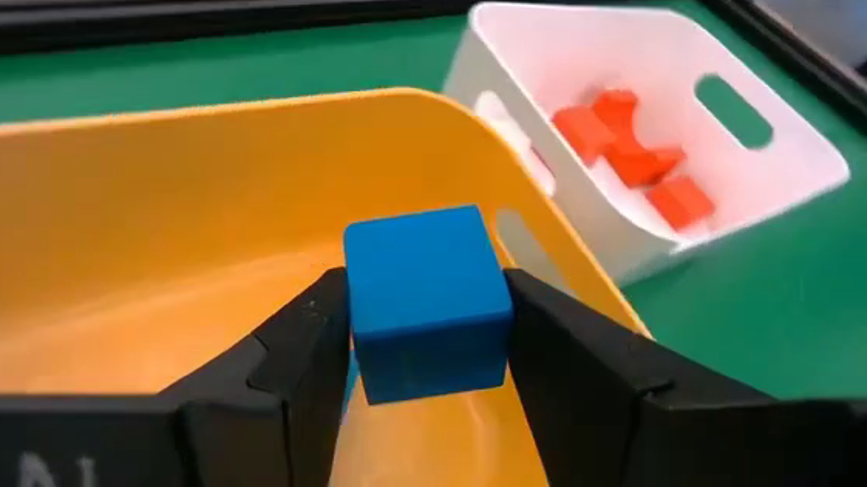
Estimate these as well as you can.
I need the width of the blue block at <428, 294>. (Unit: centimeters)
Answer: 2.9 centimeters
